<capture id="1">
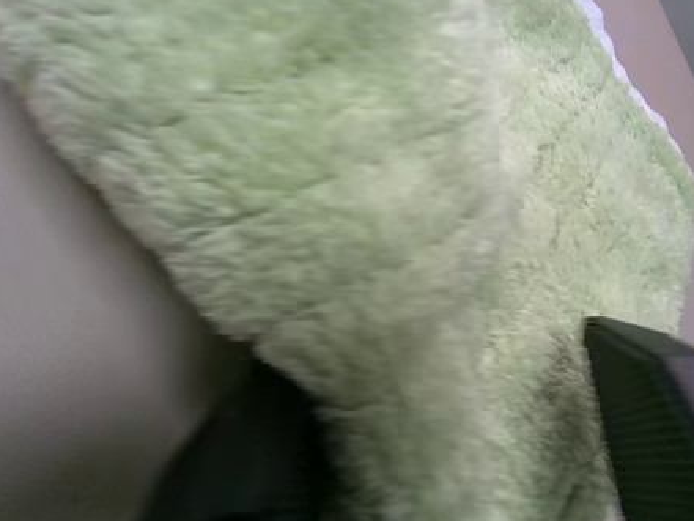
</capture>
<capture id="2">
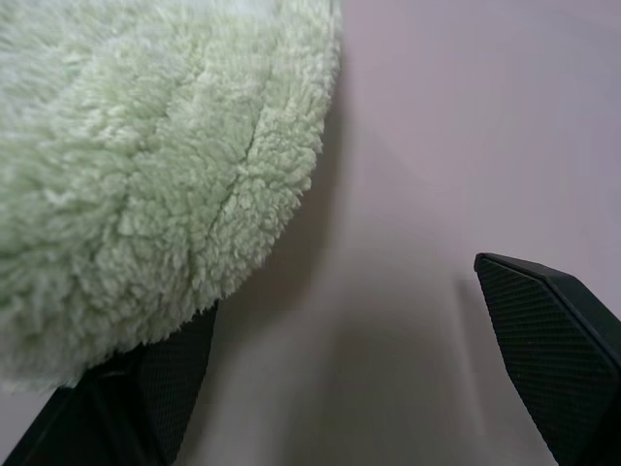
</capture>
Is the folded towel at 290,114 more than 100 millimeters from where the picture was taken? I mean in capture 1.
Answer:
no
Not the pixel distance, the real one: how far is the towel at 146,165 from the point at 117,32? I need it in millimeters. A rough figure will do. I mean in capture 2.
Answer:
Around 27 millimeters, point to point.
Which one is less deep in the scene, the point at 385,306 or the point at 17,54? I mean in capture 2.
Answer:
That's the point at 17,54.
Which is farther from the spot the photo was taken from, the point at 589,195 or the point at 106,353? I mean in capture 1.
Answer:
The point at 589,195 is further.
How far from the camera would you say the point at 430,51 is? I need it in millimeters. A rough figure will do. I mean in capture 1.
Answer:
Estimated at 71 millimeters.
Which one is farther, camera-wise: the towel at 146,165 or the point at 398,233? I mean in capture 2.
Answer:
It's the point at 398,233.
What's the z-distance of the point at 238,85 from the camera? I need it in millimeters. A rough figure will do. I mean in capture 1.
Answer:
Roughly 65 millimeters.
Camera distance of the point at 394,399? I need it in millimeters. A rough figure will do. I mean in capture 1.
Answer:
About 67 millimeters.
